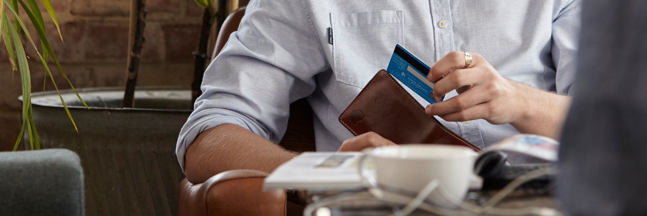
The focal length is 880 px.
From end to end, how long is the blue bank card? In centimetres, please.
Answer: 8.4 cm
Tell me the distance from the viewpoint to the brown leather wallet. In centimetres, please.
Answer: 119.1 cm
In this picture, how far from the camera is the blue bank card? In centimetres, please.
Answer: 110.6 cm
